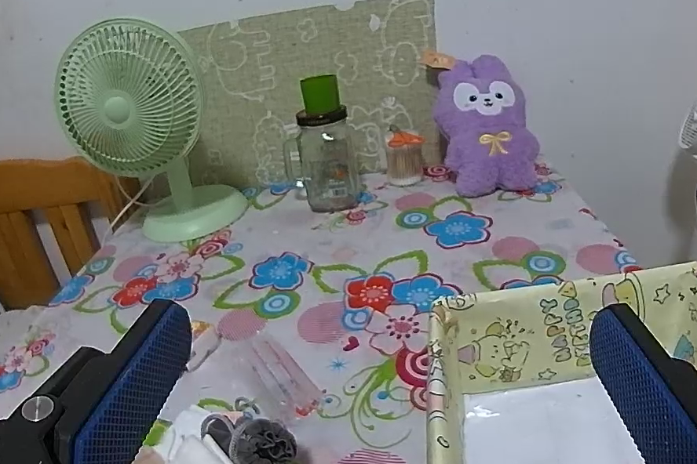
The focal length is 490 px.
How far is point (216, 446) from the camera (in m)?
0.247
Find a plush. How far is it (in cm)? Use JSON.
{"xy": [491, 150], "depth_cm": 65.6}
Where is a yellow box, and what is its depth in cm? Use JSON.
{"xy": [521, 337], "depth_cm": 29.9}
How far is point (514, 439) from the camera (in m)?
0.280
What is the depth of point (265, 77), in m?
0.760
